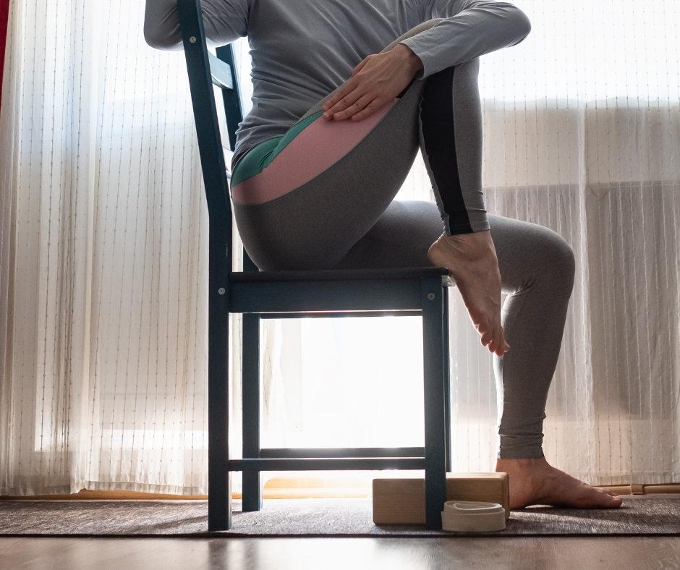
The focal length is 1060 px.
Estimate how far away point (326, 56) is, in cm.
202.3
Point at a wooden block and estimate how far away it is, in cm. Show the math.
Pixel: (412, 495)
Edges: (373, 503), (509, 485)
Span in pixels = sqrt((509 - 373)^2 + (503 - 485)^2) = 137 px
True span: about 23.8 cm
Distance from the camera = focal length * true span / span in pixels = 1060 * 23.8 / 137 = 184.1 cm
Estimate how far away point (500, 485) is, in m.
1.82
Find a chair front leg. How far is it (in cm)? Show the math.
Pixel: (434, 401)
Edges: (432, 280), (436, 527)
Span in pixels = sqrt((436 - 432)^2 + (527 - 280)^2) = 247 px
True span: about 42.0 cm
Distance from the camera = focal length * true span / span in pixels = 1060 * 42.0 / 247 = 180.2 cm
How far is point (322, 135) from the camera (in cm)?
182.2
